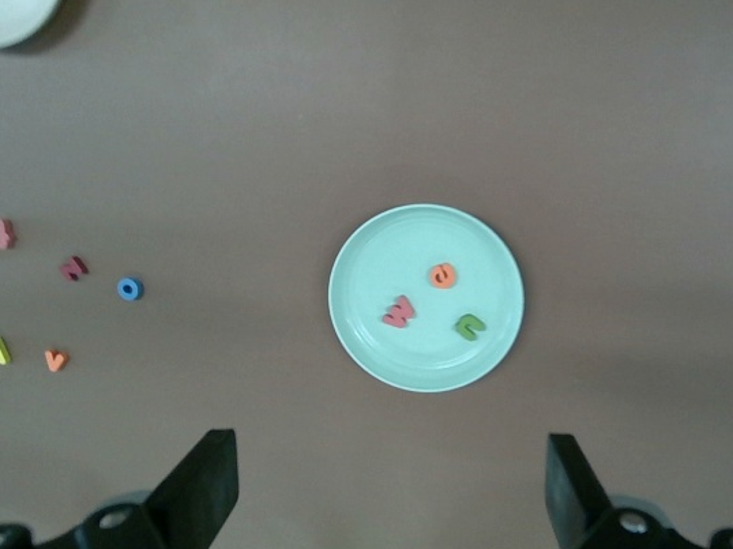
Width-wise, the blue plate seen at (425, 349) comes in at 19.7 centimeters.
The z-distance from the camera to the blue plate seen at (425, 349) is 56.4 centimeters.
